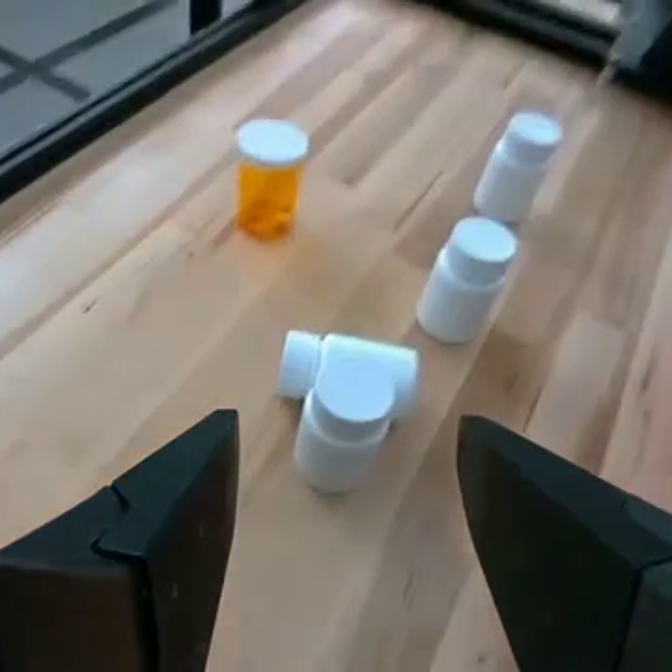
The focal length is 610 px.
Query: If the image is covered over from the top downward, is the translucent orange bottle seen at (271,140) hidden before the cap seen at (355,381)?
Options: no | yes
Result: yes
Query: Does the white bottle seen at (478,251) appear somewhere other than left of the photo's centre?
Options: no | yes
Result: yes
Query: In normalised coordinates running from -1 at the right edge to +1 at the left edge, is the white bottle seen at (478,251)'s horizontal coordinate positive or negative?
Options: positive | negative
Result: negative
